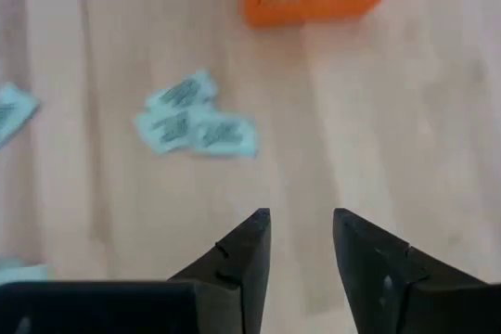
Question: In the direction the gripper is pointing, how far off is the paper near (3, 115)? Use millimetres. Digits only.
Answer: 131

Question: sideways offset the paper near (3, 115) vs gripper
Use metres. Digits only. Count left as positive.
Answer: 0.216

